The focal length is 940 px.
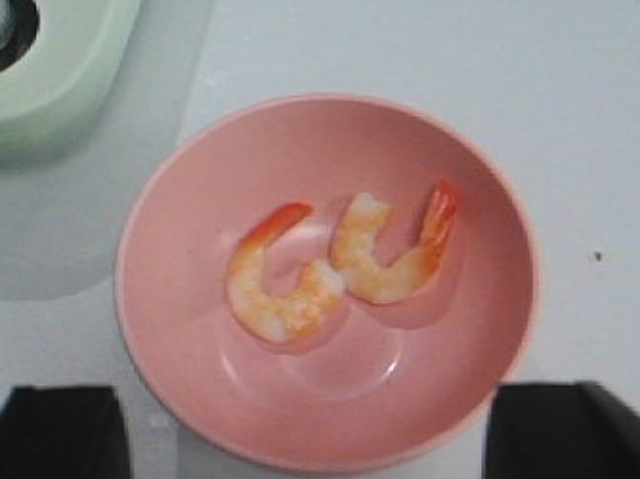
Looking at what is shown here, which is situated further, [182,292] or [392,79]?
[392,79]

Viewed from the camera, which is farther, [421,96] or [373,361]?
[421,96]

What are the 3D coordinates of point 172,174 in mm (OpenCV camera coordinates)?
(-50, -22, 317)

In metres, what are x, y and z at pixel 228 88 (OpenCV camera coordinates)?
(-0.040, -0.066, 0.409)

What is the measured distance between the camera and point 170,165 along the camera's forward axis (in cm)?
31.6

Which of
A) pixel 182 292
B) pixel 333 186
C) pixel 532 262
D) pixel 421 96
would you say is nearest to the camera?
pixel 532 262

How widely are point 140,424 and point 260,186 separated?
0.10 metres

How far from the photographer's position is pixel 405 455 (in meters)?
0.28

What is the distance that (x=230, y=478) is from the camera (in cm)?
32.6

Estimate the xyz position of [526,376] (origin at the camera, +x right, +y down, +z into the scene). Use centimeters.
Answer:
(7.4, 4.9, 34.2)

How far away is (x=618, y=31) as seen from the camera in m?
0.42

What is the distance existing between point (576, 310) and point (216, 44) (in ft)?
0.63

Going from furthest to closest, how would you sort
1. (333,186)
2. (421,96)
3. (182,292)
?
(421,96) → (333,186) → (182,292)

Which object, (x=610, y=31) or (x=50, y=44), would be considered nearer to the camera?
(x=50, y=44)

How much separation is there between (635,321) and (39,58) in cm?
23.9

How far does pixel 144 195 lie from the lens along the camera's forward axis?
0.31 meters

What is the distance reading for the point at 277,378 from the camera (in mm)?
332

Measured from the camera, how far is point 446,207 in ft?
1.10

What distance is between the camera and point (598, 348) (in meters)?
0.35

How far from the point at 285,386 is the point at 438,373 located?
5.3 centimetres

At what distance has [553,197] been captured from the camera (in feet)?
1.24

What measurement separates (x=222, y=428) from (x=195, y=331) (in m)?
0.05

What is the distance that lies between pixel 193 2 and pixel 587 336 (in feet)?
0.75
